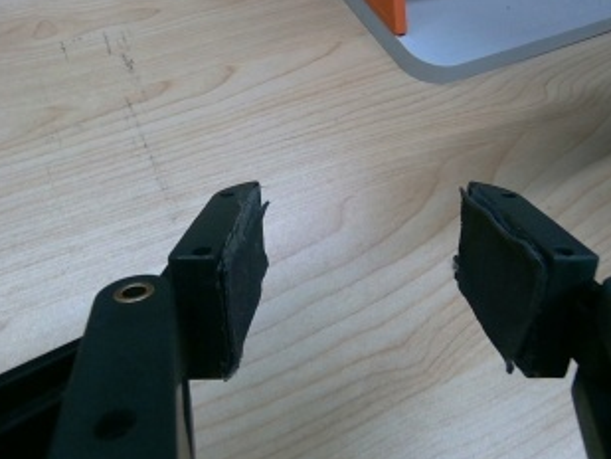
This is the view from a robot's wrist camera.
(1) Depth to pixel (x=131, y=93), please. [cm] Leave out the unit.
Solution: 21.2
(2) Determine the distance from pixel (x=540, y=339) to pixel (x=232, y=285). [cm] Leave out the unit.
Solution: 5.9
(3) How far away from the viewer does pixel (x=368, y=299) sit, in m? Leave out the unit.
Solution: 0.168
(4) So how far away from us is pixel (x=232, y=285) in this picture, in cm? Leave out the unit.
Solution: 8.3
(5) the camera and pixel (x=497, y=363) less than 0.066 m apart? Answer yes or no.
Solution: No.
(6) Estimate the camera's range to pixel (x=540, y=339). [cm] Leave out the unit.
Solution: 7.7
